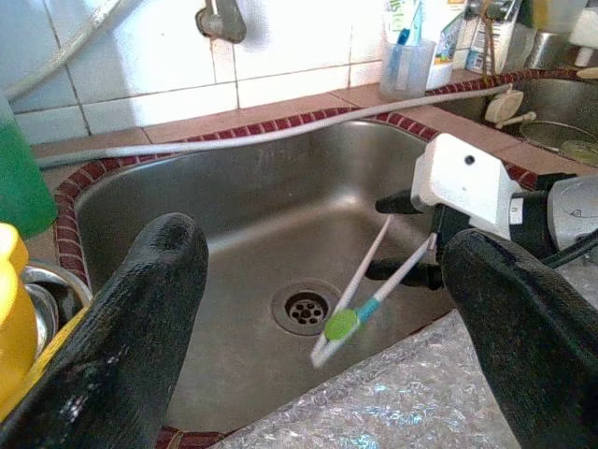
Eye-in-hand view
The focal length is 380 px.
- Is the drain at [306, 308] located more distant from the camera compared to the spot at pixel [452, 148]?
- Yes
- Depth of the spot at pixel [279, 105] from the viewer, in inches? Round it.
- 21in
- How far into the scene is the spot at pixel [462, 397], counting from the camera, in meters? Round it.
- 0.17m
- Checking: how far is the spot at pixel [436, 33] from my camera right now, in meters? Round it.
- 0.56m
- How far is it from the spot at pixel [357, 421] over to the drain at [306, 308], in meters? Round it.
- 0.29m
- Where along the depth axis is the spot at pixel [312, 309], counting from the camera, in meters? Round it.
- 0.45m
